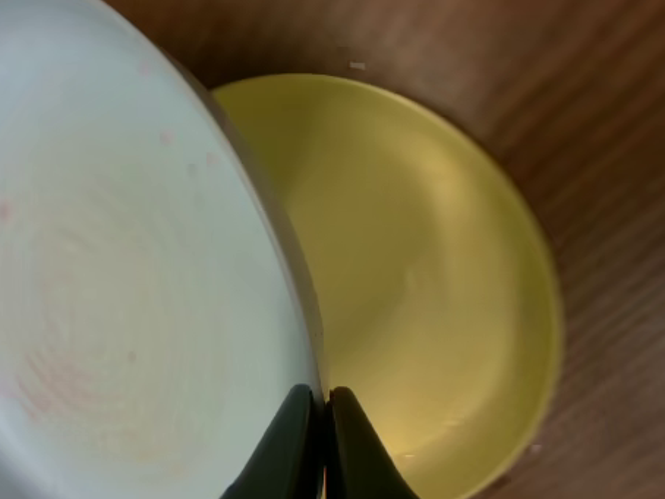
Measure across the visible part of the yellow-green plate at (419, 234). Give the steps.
Physical size ≈ 15.0 cm
Opposite edges: (344, 79), (498, 473)
Apparent size = √((498 - 344)² + (473 - 79)²) = 423 px
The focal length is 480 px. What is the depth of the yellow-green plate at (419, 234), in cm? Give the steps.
Depth = focal length · physical size / apparent size = 480 · 15.0 / 423 = 17.0 cm
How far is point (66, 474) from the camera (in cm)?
13.8
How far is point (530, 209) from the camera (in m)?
0.157
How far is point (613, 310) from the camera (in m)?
0.160
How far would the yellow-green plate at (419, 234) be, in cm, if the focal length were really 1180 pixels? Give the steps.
Depth = focal length · physical size / apparent size = 1180 · 15.0 / 423 = 41.8 cm
